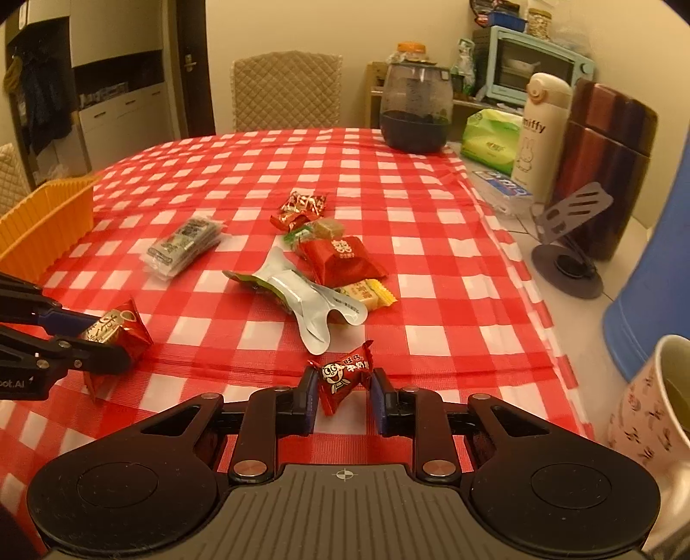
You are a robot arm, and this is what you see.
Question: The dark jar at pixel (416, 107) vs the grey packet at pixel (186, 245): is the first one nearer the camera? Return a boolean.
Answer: false

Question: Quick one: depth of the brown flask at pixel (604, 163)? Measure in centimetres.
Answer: 23.5

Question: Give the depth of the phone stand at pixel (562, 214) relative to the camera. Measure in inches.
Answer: 9.8

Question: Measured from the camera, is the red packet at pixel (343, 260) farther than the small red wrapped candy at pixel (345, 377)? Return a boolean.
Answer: true

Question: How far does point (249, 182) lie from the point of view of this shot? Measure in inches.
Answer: 15.9

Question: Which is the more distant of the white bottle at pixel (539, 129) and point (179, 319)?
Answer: white bottle at pixel (539, 129)

